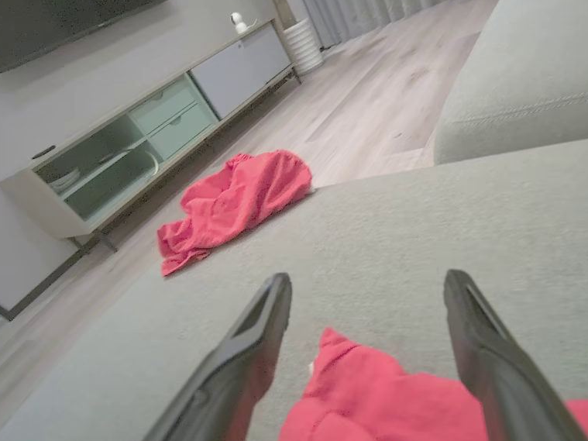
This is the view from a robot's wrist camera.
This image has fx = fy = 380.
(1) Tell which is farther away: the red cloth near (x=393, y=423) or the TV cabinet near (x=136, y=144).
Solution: The TV cabinet.
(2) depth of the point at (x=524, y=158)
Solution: 31.6cm.
